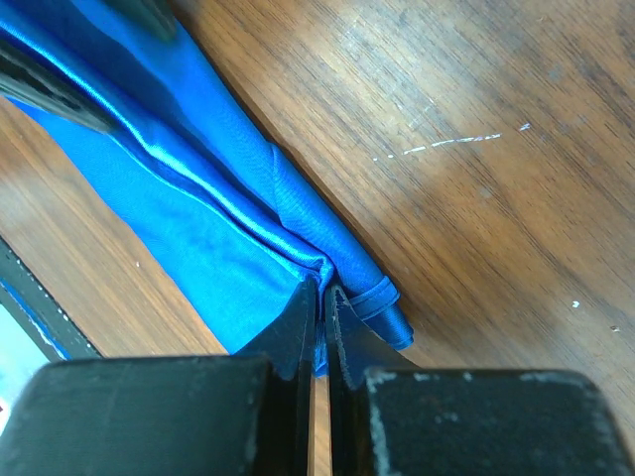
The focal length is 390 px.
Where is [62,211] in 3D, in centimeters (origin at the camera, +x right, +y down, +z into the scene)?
(-17.4, -2.2, 25.5)

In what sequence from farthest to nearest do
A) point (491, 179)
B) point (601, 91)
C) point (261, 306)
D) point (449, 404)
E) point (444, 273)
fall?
1. point (261, 306)
2. point (444, 273)
3. point (491, 179)
4. point (601, 91)
5. point (449, 404)

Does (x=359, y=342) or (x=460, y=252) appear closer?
(x=359, y=342)

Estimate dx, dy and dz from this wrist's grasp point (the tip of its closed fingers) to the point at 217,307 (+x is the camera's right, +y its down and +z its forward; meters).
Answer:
(-0.048, 0.011, 0.030)

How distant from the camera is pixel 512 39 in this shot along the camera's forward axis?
0.091 m

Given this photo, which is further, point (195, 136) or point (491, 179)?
point (195, 136)

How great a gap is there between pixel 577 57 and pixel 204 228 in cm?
13.8

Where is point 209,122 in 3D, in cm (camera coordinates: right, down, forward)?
(-4.2, -4.5, 14.2)

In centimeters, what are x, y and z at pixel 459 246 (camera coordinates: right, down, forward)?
(4.2, 0.1, 12.1)

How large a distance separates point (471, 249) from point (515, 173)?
0.087ft

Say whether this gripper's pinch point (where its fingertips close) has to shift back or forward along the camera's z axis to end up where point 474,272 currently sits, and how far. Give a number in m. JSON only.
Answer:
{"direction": "back", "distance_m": 0.028}

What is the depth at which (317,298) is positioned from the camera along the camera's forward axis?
127 millimetres

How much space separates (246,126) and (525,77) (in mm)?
88

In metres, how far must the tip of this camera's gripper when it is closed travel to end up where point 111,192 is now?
0.114

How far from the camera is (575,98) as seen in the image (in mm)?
90

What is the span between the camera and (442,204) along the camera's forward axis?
11.8 centimetres

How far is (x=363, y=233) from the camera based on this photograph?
0.450 feet

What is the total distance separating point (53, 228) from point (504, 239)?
0.294 m

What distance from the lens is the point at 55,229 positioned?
27.3cm

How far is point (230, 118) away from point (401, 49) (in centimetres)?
6.4

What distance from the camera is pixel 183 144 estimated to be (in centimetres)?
14.6

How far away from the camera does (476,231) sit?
116 mm

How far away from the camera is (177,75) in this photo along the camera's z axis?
0.141 m

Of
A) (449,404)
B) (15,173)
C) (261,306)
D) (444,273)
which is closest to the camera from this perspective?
(449,404)

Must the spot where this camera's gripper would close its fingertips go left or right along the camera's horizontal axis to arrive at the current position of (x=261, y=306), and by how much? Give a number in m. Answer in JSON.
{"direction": "left", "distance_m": 0.026}

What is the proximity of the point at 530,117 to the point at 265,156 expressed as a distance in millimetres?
84

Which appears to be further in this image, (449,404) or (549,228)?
(549,228)
